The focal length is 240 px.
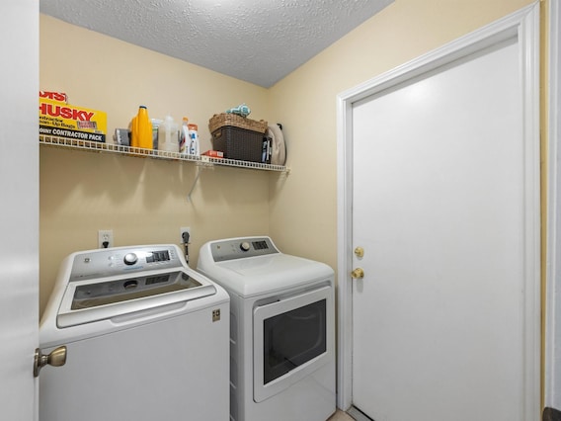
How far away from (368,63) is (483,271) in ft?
4.40

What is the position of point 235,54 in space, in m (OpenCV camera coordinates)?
(-0.35, -1.20, 1.86)

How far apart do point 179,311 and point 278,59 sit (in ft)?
6.35

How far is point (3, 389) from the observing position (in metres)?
0.36

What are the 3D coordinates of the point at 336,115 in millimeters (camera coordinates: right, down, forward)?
(393, -681, 1761)

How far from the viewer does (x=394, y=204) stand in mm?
1533

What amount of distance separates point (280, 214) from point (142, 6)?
1.72 meters

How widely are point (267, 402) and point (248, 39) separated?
2.28 m

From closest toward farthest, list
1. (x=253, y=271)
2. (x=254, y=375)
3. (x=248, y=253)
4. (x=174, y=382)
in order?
(x=174, y=382)
(x=254, y=375)
(x=253, y=271)
(x=248, y=253)

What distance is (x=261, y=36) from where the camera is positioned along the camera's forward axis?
167cm

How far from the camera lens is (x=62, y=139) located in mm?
1240

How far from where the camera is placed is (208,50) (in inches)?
70.8

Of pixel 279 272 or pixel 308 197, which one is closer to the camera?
pixel 279 272

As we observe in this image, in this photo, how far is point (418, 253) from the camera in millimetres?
1441

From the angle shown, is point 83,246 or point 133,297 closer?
point 133,297

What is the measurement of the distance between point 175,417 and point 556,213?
156 centimetres

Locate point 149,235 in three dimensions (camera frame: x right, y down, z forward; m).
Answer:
(-0.98, 0.19, 1.75)

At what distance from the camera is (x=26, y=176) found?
1.66ft

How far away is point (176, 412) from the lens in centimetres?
104

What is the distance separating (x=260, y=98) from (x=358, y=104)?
105cm

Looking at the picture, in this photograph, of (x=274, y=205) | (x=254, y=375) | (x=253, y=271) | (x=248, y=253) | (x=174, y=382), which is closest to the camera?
(x=174, y=382)

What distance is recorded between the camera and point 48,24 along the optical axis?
4.66 ft
